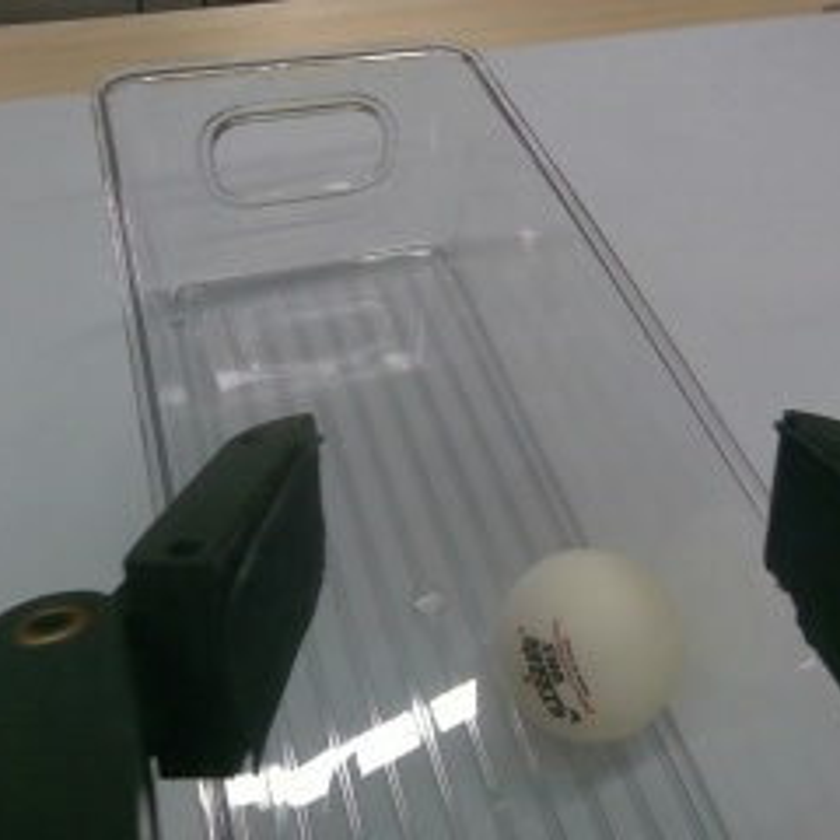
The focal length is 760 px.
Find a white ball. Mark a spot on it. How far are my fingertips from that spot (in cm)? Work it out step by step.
Where the fingertips would meet: pixel (537, 471), depth ~ 11.4 cm
White ball: pixel (589, 642), depth ~ 15.2 cm
Forward = object depth - fingertip depth = 15.2 - 11.4 = 3.8 cm
Right of the fingertips ~ 1.4 cm
Down from the fingertips ~ 3.7 cm
Straight-line distance = sqrt(forward**2 + right**2 + down**2) = sqrt(3.8**2 + 1.4**2 + 3.7**2) = 5.5 cm
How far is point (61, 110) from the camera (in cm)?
29.2
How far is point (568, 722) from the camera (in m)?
0.154
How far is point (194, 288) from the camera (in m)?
0.245
